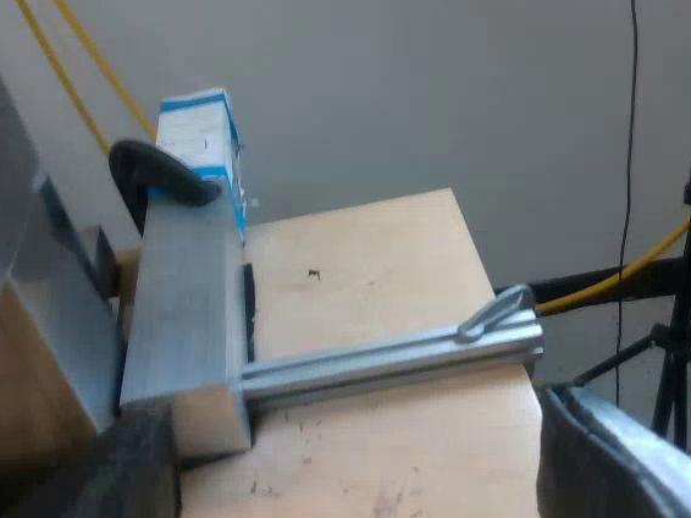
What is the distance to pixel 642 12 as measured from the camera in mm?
1246

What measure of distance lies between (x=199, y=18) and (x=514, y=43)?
51.1 centimetres

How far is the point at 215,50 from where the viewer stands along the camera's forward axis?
47.32 inches

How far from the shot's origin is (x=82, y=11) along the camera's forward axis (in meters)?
1.136

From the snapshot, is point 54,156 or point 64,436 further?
point 54,156

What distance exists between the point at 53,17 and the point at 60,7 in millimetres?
34

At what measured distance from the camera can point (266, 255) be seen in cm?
77.3

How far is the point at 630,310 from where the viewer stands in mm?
1684

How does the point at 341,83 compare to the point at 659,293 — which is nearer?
the point at 341,83

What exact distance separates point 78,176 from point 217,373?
0.847 m

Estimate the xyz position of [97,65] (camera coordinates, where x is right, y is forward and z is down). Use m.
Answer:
(-0.384, 1.171, -0.299)

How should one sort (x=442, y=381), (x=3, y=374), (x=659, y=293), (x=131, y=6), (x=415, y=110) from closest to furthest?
(x=3, y=374)
(x=442, y=381)
(x=131, y=6)
(x=415, y=110)
(x=659, y=293)

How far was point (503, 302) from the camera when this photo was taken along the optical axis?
1.989 ft

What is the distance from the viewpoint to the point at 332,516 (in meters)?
0.521

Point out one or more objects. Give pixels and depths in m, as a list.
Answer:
- thick metal beam [184, 308]: 0.601 m
- black clamp [158, 174]: 0.725 m
- black tripod [679, 345]: 1.024 m
- metal rail [392, 363]: 0.589 m

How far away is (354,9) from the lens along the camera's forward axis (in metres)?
1.188

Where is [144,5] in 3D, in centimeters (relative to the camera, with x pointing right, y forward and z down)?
(-30.2, 114.4, -38.1)

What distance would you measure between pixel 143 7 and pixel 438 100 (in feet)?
1.649
